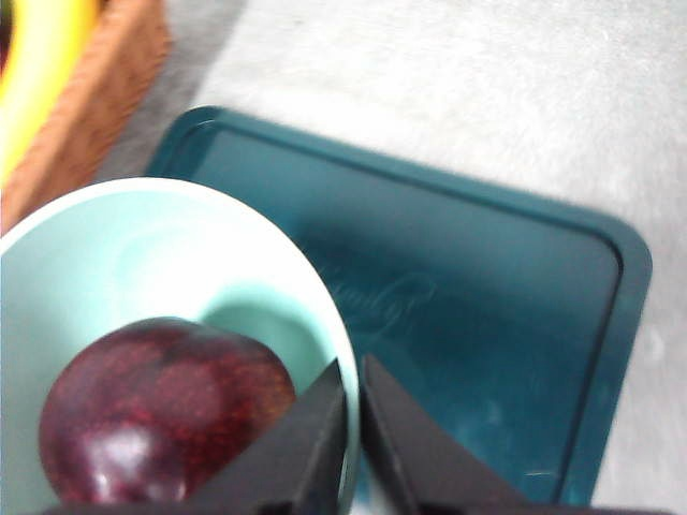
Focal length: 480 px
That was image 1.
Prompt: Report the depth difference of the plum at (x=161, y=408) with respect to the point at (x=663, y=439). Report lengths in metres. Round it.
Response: -0.10

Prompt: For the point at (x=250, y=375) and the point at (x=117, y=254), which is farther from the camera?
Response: point at (x=117, y=254)

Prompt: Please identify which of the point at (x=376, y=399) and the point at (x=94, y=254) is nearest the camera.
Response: point at (x=376, y=399)

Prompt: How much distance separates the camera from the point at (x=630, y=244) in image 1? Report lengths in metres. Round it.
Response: 0.22

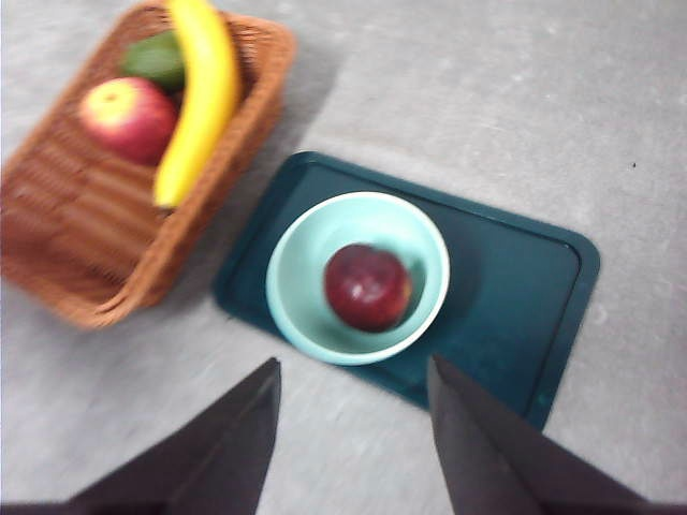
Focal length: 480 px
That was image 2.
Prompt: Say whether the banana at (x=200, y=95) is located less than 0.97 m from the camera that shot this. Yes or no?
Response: Yes.

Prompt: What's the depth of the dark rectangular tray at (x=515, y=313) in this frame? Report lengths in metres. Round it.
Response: 0.34

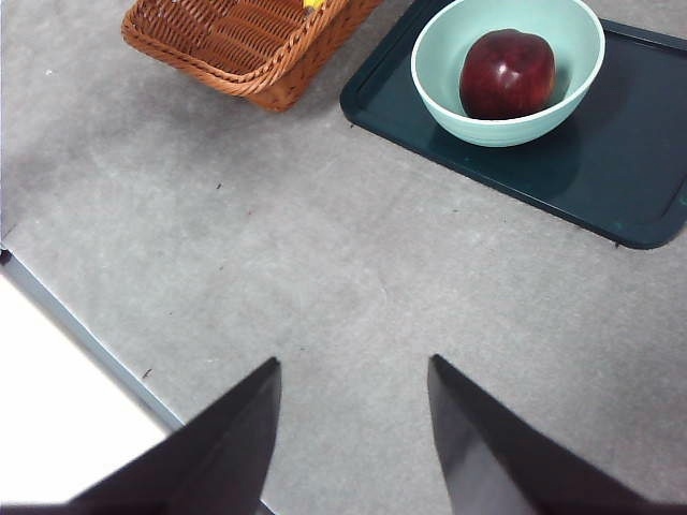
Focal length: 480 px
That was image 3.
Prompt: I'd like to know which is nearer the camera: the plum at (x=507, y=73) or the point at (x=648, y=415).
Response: point at (x=648, y=415)

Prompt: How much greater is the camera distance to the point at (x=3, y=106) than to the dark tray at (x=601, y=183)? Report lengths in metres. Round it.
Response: 0.22

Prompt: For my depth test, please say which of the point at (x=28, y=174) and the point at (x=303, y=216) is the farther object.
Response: point at (x=28, y=174)

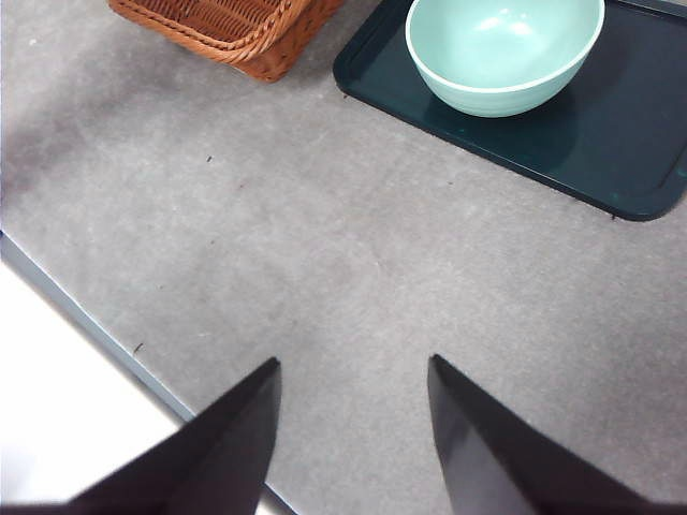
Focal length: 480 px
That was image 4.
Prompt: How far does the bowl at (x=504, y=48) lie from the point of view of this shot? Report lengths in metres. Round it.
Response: 0.36

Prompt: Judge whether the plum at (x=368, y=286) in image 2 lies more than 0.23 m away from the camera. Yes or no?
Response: Yes.

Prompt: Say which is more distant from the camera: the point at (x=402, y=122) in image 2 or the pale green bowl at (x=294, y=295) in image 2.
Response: point at (x=402, y=122) in image 2

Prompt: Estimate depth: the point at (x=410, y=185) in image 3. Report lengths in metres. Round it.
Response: 0.36

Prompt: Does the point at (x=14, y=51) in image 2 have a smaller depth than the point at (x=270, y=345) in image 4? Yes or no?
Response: No.

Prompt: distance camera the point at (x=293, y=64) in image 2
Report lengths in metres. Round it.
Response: 0.49

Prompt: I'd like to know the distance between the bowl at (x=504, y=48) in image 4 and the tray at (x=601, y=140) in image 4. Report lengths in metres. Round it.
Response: 0.10

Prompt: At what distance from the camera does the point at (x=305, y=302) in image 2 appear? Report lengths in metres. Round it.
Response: 0.35

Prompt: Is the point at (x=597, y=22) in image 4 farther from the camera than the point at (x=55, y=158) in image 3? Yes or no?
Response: No.

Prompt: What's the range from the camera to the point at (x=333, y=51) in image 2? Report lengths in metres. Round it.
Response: 0.48

